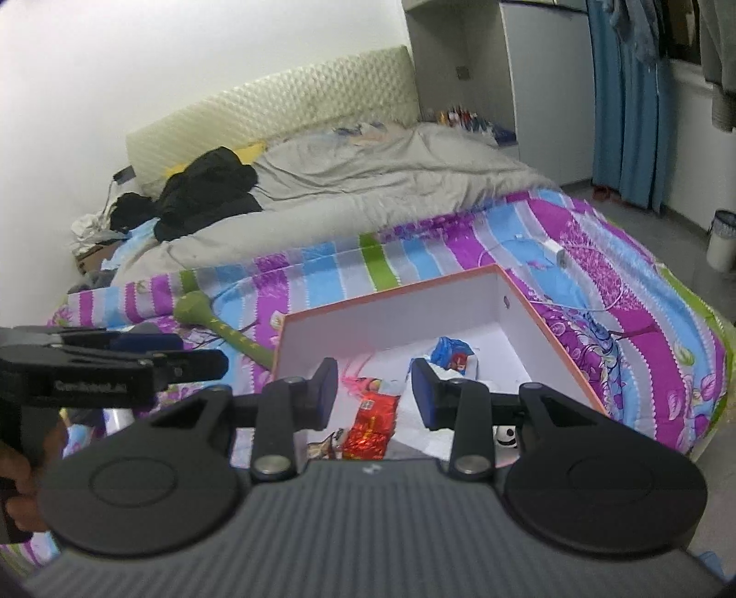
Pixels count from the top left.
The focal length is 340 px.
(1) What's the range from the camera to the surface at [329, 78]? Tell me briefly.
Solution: The surface at [329, 78] sits 1.71m from the camera.
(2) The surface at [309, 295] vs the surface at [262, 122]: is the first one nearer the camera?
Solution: Yes.
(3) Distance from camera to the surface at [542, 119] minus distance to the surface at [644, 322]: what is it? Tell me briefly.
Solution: The difference in camera distance, the surface at [542, 119] minus the surface at [644, 322], is 1.26m.
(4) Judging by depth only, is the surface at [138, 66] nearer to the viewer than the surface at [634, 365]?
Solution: No.
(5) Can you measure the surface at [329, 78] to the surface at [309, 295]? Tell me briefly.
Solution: The vector from the surface at [329, 78] to the surface at [309, 295] has a length of 1.58m.
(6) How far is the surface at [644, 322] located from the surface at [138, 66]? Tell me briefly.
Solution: A straight line from the surface at [644, 322] to the surface at [138, 66] would be 2.58m long.
